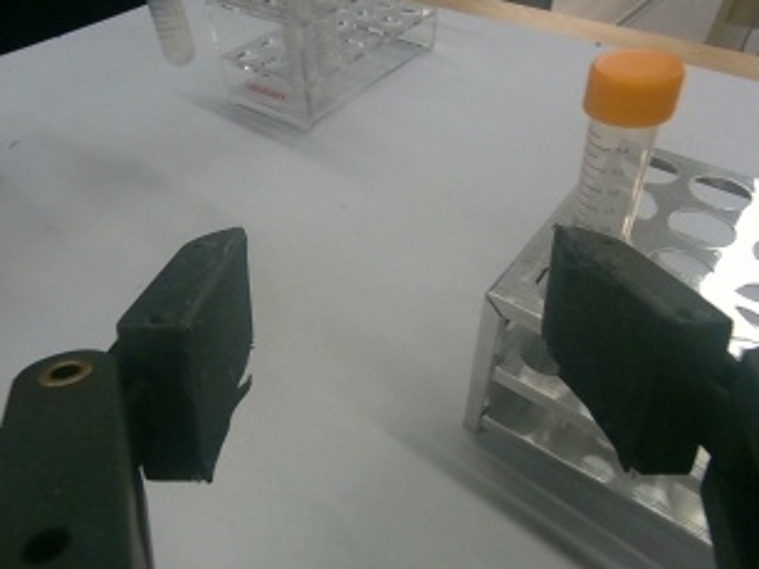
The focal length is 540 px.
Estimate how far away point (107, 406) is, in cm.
6.2
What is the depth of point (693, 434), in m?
0.07
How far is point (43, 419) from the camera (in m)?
0.06
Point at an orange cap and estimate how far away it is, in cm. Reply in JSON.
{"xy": [636, 80], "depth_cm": 12.2}
